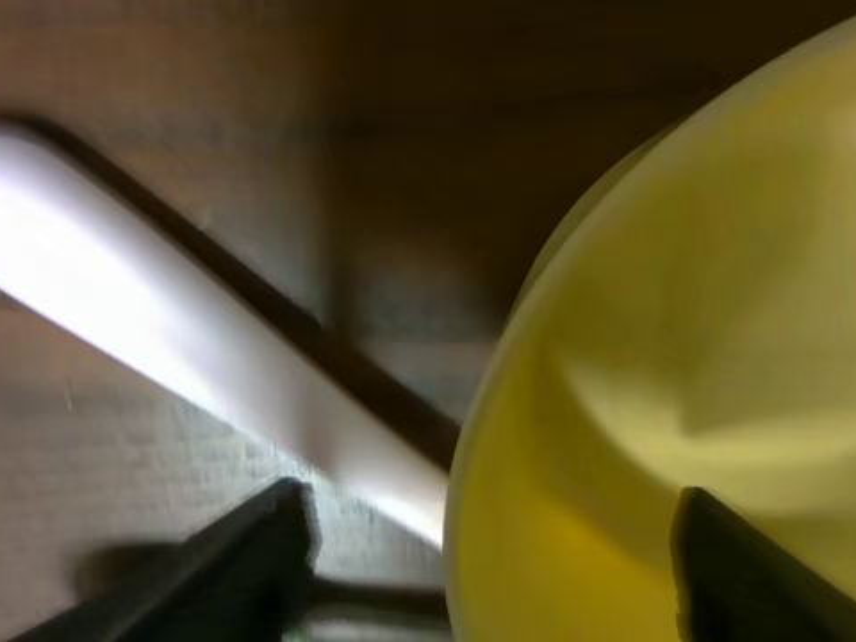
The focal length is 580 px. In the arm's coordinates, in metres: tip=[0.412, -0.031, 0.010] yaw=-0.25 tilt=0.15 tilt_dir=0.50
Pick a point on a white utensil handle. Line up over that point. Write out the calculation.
White utensil handle: pixel (25, 220)
Where the gripper would land: (485, 531)
Error right in the image: about -0.070 m
Error up in the image: about 0.049 m
Image right, in the arm's axes = (cos(yaw), sin(yaw)) = (cos(-0.25), sin(-0.25)) = (0.969, -0.247)
Image up, in the arm's axes = (-sin(yaw), cos(yaw)) = (0.247, 0.969)
Move = error right * image right + error up * image up = -0.070 * (0.969, -0.247) + 0.049 * (0.247, 0.969) = (-0.056, 0.065) m
New position = tip + move = (0.412, -0.031) + (-0.056, 0.065) = (0.356, 0.034) m
Length of the move = sqrt((-0.056)^2 + 0.065^2) = 0.086 m
Lined up before moving (within 0.02 m)? 0.086 >= 0.02, so no
